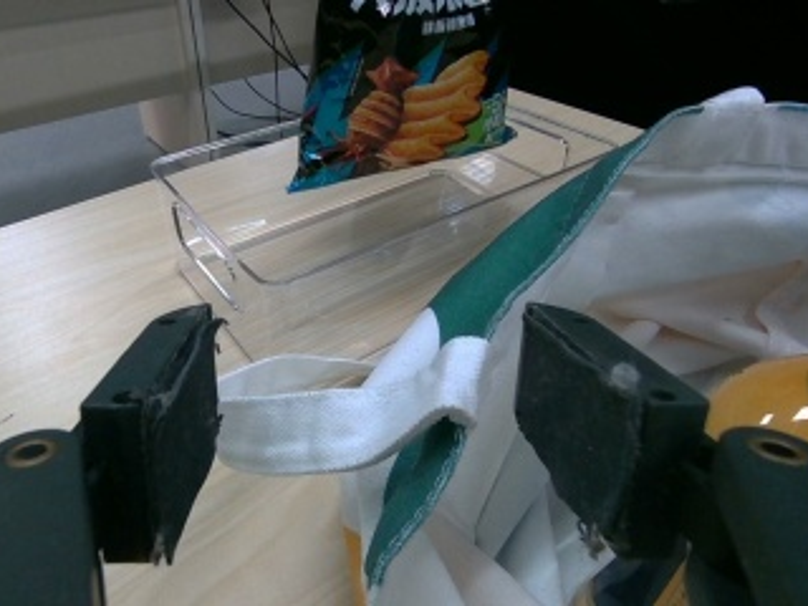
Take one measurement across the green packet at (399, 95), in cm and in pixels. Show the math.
True span ≈ 13.0 cm
Endpoints: (306, 95), (506, 95)
Apparent span = 506 - 306 = 200 px
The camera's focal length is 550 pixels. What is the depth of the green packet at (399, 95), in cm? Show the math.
Distance = focal length × true span / apparent span = 550 × 13.0 / 200 = 35.8 cm
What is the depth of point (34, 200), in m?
1.719
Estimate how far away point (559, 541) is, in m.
0.218
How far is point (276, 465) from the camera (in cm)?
16.0
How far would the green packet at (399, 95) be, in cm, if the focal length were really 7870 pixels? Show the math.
Distance = focal length × true span / apparent span = 7870 × 13.0 / 200 = 511.6 cm
